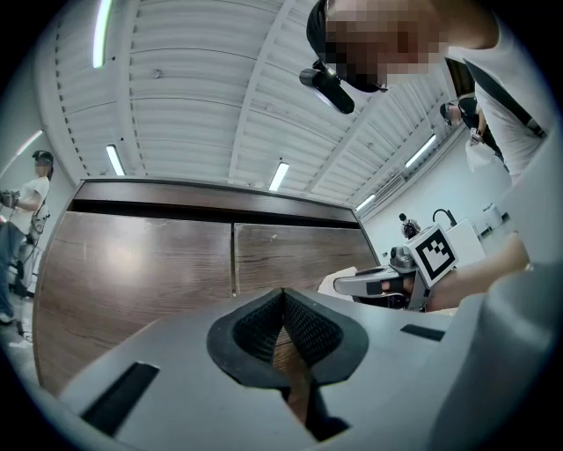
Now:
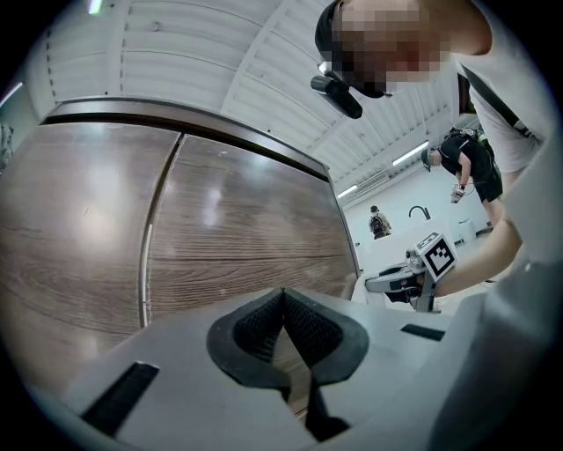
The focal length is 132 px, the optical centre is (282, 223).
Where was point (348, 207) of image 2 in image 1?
[369, 218]
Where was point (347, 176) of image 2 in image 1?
[363, 187]
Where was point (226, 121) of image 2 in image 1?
[265, 196]
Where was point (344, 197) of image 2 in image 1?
[363, 208]
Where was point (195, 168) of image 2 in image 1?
[259, 263]
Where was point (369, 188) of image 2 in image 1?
[387, 194]
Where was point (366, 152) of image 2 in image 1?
[377, 160]
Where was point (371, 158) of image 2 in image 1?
[384, 165]
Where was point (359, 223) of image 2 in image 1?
[381, 233]
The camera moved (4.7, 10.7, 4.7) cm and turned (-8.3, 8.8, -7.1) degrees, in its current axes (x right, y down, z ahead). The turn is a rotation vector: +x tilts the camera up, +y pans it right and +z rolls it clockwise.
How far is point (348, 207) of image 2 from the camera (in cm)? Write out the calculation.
In image 1: (369, 218)
Lens distortion: too large to triangulate
Estimated depth ≈ 520.5 cm
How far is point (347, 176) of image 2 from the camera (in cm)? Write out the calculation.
In image 1: (363, 187)
Lens distortion: too large to triangulate
Estimated depth ≈ 392.7 cm
